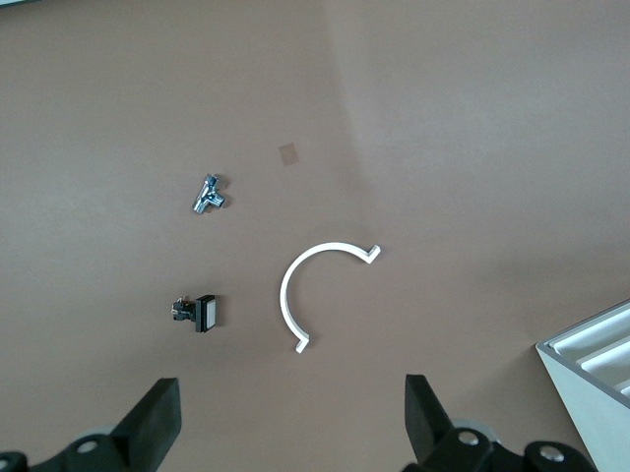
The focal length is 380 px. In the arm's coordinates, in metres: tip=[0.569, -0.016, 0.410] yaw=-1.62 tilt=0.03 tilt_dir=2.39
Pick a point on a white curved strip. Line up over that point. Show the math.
White curved strip: pixel (366, 256)
Going straight down, the gripper lands at: (317, 251)
Gap right in the picture: about 0.072 m
Gap up in the picture: about -0.006 m
Picture right, in the arm's axes = (cos(yaw), sin(yaw)) = (cos(-1.62), sin(-1.62)) = (-0.049, -0.999)
Picture up, in the arm's axes = (-sin(yaw), cos(yaw)) = (0.999, -0.049)
Move = gap right * picture right + gap up * picture up = 0.072 * (-0.049, -0.999) + (-0.006) * (0.999, -0.049) = (-0.010, -0.072) m
Target = tip + move = (0.569, -0.016) + (-0.010, -0.072) = (0.559, -0.088) m
Length of the move = sqrt((-0.010)^2 + (-0.072)^2) = 0.073 m
Lined up before the move (within 0.02 m)? 0.073 >= 0.02, so no
